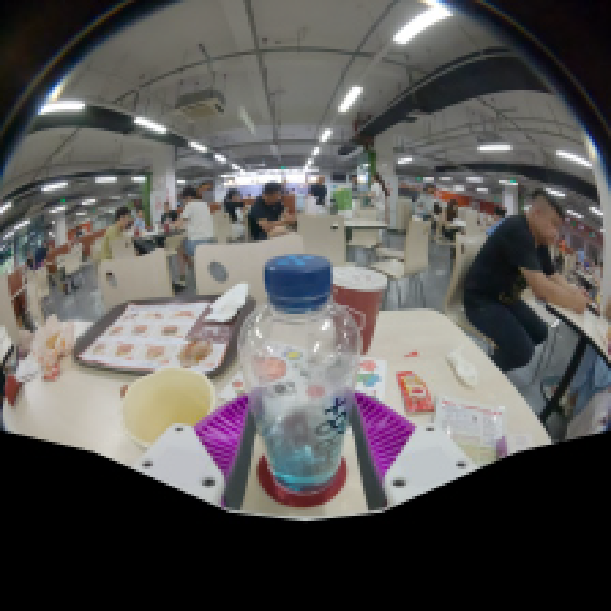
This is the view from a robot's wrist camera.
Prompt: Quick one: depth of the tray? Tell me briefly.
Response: It's about 0.41m away.

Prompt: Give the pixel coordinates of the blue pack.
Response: I can't answer that: there isn't a blue pack in the photo.

